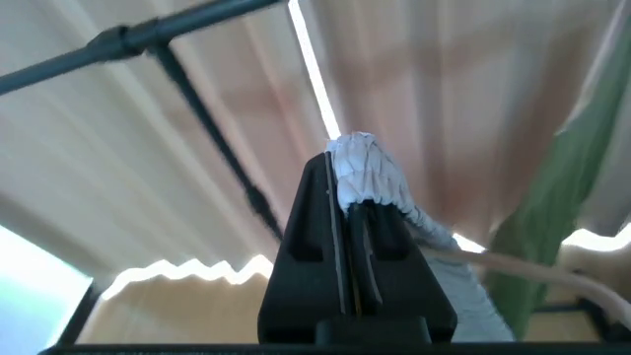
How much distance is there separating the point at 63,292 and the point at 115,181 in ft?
2.858

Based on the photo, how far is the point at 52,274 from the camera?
1374 mm

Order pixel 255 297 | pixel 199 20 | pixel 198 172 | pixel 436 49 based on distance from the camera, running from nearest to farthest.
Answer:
pixel 199 20 < pixel 436 49 < pixel 198 172 < pixel 255 297

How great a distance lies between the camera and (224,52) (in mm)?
587

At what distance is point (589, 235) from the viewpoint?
90.0 cm

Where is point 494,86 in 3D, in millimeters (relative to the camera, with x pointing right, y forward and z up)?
(341, 604, 172)

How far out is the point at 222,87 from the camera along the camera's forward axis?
2.112 feet

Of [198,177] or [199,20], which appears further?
[198,177]

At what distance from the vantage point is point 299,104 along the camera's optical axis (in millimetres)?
651

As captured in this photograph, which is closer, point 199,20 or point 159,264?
point 199,20

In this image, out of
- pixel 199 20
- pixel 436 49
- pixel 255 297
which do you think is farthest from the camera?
pixel 255 297

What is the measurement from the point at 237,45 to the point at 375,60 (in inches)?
9.75

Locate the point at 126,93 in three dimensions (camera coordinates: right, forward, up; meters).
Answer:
(-0.399, 0.681, 0.180)

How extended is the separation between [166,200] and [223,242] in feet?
0.838

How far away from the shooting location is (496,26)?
52.0 cm

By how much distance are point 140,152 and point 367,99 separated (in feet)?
1.919

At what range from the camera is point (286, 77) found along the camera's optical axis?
60.8 centimetres

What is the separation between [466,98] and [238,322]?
1.087 m

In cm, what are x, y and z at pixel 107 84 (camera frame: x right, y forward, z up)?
(-43.2, 66.9, 19.6)

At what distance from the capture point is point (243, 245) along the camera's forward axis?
3.693 ft

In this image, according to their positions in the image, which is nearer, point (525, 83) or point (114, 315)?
point (525, 83)

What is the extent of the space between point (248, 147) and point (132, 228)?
640 mm

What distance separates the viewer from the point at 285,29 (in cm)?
54.0
